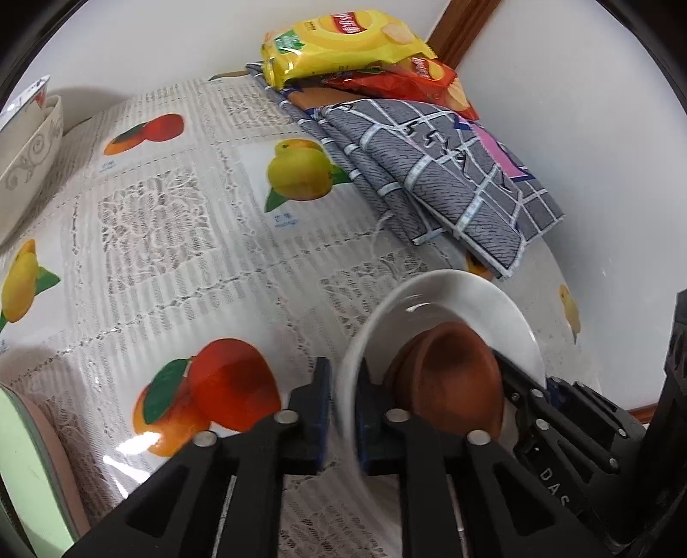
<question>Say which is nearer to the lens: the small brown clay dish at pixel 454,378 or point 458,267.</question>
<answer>small brown clay dish at pixel 454,378</answer>
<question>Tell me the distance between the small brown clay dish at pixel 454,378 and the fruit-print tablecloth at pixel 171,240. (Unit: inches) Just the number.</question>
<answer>7.1</answer>
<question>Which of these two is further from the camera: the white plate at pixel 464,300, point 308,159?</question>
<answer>point 308,159</answer>
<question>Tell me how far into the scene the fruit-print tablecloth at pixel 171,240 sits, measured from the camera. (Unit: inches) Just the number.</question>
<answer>5.4</answer>
